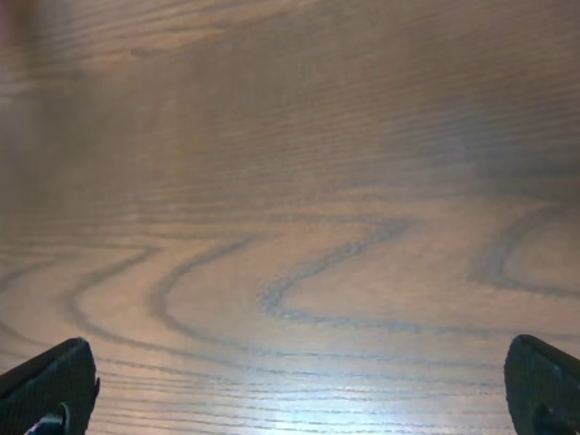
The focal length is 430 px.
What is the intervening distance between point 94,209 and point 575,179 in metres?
0.357

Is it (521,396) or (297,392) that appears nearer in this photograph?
(521,396)

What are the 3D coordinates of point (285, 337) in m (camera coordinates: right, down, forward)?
(-0.003, 0.079, 0.279)

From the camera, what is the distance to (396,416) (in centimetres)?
24.3

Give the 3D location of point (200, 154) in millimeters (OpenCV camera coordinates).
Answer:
(-71, -50, 336)

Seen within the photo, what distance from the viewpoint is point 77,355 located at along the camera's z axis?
0.299 feet

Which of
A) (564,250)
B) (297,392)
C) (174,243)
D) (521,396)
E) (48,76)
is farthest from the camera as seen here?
(48,76)

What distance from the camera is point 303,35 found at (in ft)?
1.045

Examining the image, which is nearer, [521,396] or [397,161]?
[521,396]

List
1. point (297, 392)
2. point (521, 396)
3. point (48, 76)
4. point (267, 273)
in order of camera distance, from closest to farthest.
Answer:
point (521, 396)
point (297, 392)
point (267, 273)
point (48, 76)

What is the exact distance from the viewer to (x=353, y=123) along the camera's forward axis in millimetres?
288

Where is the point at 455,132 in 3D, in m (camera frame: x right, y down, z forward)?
(0.102, -0.052, 0.260)

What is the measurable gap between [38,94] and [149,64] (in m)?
0.146

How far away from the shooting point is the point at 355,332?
0.857ft

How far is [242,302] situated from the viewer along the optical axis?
0.973 ft

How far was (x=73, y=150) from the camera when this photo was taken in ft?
1.304

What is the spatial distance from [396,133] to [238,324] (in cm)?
16.7

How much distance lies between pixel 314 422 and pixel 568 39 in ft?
0.901

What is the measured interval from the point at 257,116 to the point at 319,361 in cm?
18.0

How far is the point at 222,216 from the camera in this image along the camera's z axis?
1.038ft

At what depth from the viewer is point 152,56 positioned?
14.92 inches

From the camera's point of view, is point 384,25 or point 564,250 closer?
point 564,250

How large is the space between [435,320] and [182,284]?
181 millimetres
